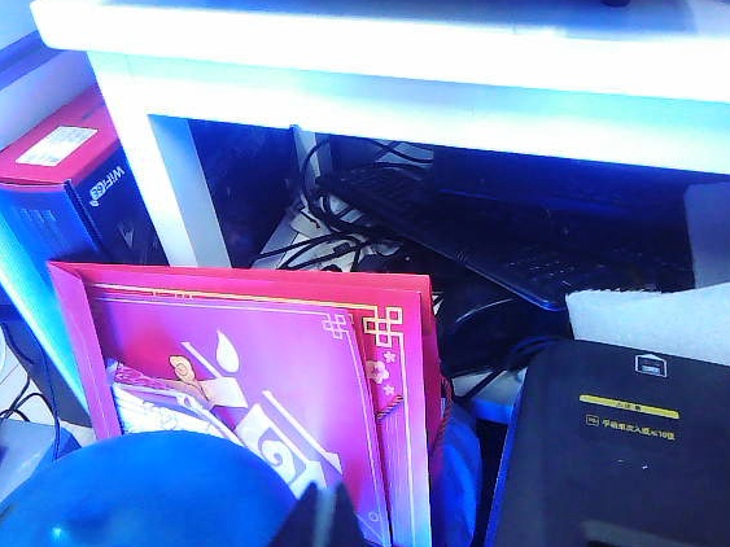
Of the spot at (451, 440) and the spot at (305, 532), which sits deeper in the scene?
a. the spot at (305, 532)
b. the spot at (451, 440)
b.
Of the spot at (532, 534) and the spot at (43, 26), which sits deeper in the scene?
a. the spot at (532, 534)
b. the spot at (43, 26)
b.
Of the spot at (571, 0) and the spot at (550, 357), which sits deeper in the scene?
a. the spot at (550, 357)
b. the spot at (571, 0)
a.
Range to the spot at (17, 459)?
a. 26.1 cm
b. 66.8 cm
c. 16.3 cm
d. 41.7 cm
b.
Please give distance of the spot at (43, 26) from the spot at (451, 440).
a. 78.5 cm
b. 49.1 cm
b.
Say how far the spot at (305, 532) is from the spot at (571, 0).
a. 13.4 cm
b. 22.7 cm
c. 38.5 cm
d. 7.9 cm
c.
